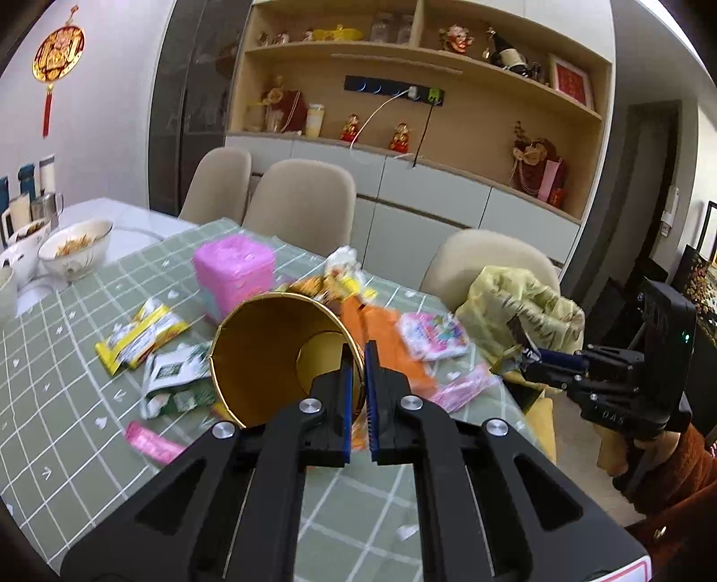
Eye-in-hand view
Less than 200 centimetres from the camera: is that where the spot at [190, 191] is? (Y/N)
Y

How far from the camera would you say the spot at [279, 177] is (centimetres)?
92.6 centimetres

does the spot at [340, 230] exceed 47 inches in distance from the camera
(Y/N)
N

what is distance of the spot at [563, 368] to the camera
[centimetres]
17.7 centimetres

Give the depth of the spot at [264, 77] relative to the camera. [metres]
1.118 metres

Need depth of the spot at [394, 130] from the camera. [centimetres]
114.8 centimetres

